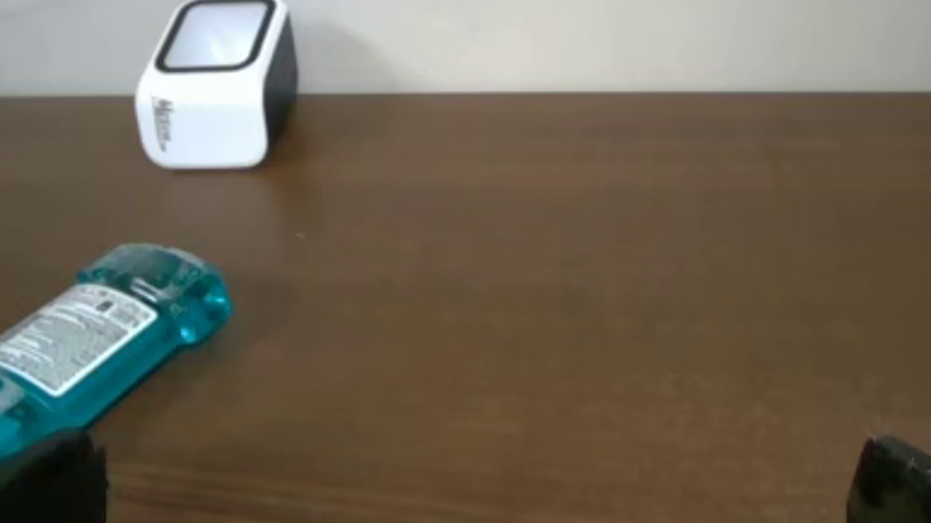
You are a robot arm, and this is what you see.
**left shift needed to align gripper with the white label at (71,336)? Yes or no?**
yes

**How much more forward travel do the fingers need to be level with the white label at (71,336)?**
about 20.5 cm

**please estimate depth for the blue bottle at (145,307)**
about 35.5 cm

